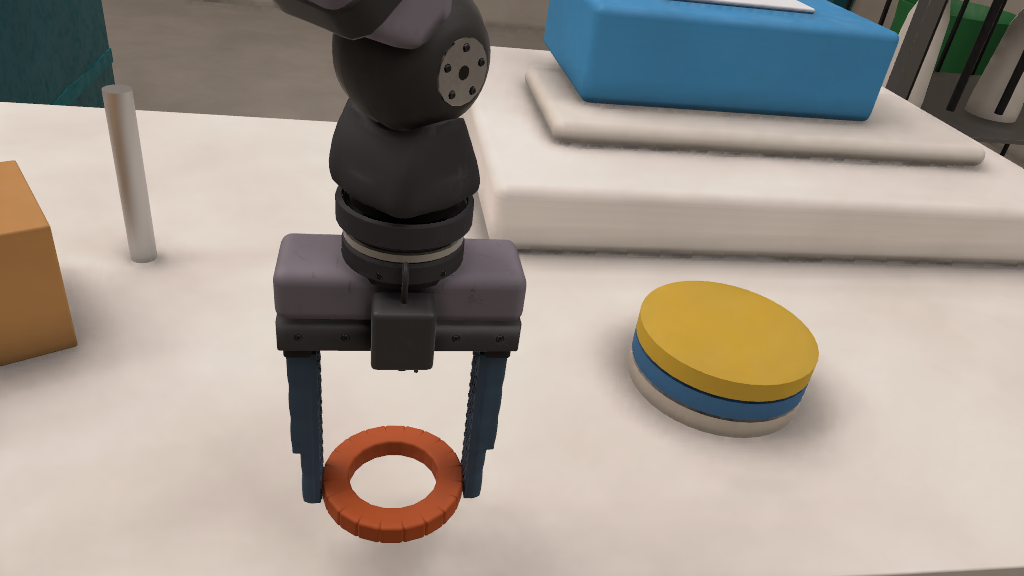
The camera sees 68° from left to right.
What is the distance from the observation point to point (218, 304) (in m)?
0.74

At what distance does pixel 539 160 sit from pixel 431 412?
39.4cm

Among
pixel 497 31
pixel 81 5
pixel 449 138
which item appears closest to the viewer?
pixel 449 138

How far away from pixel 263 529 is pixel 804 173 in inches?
31.18

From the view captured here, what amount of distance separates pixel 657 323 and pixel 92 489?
468mm

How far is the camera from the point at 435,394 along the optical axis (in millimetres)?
664

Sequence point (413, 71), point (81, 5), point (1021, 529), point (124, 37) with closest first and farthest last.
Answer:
point (413, 71) < point (1021, 529) < point (81, 5) < point (124, 37)

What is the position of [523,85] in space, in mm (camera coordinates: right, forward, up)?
(18, 1167, 313)

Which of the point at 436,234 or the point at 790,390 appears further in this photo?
the point at 790,390

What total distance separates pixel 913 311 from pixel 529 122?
534mm

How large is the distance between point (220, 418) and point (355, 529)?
21.1 cm

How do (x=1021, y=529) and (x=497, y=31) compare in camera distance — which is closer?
(x=1021, y=529)

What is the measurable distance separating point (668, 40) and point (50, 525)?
0.86 m

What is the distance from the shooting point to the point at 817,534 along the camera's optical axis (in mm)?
580

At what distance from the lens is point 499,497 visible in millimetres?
573

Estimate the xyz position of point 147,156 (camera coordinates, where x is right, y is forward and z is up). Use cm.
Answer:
(-48.0, 99.5, 17.3)

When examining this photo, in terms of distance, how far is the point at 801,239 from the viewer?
94.2 centimetres

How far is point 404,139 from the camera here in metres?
0.34

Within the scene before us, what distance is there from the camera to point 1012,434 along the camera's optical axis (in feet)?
2.34

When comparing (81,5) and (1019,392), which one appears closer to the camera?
(1019,392)

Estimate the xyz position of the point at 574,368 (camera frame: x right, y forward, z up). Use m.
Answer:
(0.059, 0.719, -0.077)

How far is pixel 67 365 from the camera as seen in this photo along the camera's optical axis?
25.18 inches

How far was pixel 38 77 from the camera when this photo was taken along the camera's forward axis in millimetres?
2131
